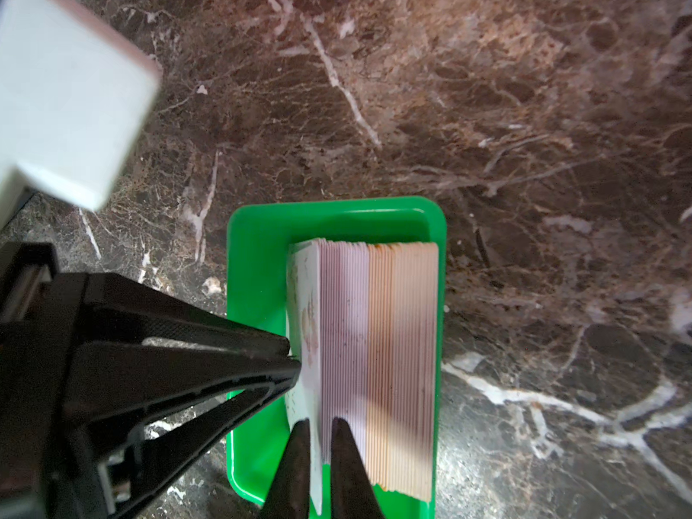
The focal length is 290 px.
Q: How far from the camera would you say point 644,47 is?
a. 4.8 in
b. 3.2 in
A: a
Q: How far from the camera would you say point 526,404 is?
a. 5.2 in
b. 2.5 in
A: a
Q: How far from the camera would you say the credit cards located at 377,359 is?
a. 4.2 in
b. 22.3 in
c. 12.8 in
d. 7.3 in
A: a
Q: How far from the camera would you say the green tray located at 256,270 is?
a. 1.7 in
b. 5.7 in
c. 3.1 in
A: b
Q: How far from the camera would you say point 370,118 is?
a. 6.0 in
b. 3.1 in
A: a
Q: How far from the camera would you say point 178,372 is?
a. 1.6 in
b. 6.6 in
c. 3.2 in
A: c
